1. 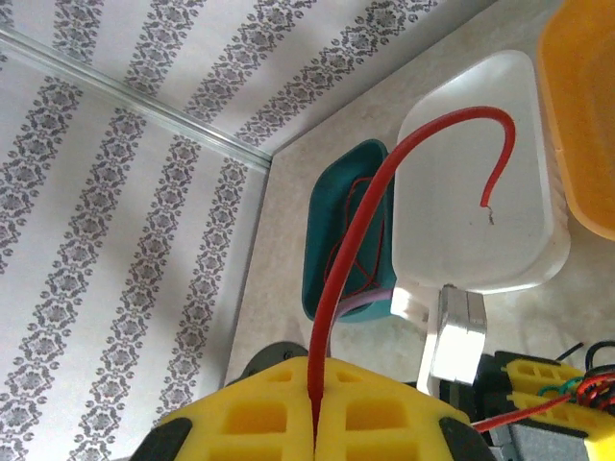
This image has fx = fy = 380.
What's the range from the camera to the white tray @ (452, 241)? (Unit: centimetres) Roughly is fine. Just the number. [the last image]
43
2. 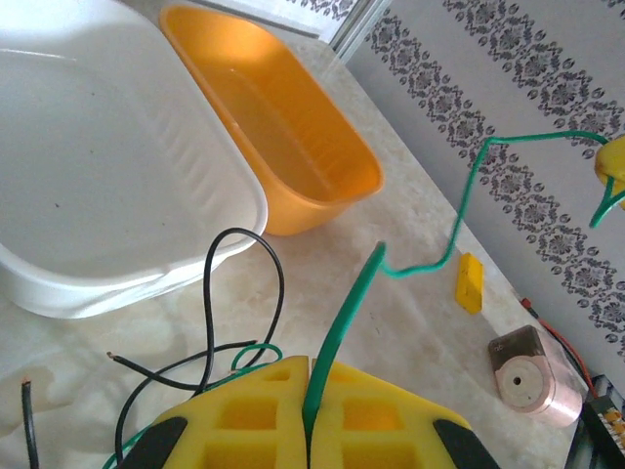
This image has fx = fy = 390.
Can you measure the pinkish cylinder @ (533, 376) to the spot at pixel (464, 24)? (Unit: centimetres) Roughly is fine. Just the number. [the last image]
55
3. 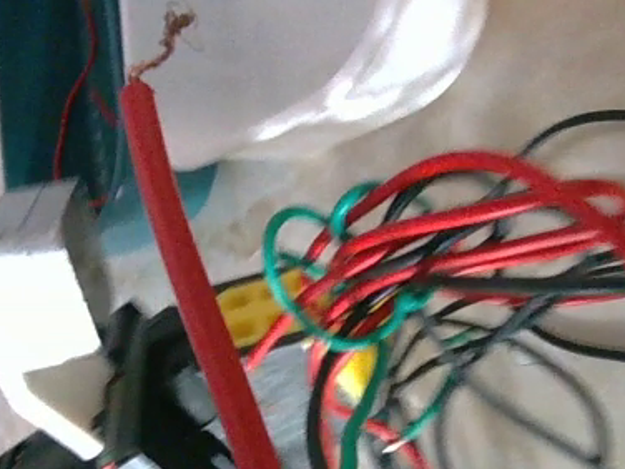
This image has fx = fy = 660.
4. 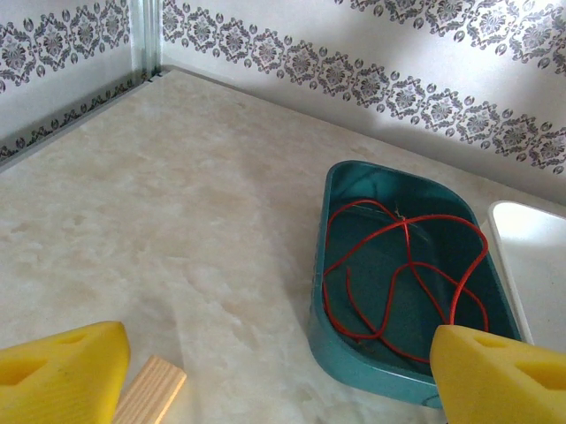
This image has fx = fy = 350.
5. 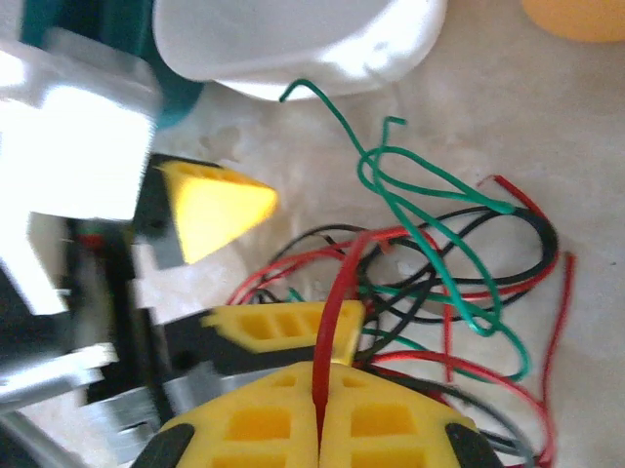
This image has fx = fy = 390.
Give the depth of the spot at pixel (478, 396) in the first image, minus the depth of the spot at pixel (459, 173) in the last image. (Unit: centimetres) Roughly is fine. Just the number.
4
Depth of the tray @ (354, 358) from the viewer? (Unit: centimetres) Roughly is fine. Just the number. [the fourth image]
23
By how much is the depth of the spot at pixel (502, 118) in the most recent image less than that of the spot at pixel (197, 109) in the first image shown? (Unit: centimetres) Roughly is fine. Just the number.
69
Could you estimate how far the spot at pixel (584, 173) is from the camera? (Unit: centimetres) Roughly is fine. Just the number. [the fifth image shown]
17
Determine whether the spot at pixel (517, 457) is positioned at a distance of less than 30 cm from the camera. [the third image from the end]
Yes
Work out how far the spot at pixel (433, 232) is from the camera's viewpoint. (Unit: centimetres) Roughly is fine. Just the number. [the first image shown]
45
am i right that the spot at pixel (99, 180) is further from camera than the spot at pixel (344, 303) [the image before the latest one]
Yes
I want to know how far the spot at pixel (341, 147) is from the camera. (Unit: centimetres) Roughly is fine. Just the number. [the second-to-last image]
55
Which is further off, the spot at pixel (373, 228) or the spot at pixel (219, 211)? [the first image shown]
spot at pixel (219, 211)
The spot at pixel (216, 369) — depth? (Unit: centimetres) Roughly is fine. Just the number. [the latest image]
10
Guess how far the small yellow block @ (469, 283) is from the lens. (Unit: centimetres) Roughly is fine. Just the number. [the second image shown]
47
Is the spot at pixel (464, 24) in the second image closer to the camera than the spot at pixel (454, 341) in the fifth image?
No
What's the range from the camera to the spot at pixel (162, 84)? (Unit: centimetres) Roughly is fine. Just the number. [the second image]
31
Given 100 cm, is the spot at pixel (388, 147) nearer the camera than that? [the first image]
Yes
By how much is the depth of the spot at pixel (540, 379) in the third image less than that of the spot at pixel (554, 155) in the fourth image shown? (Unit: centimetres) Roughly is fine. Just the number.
32
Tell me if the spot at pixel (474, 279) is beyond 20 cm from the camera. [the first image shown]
Yes
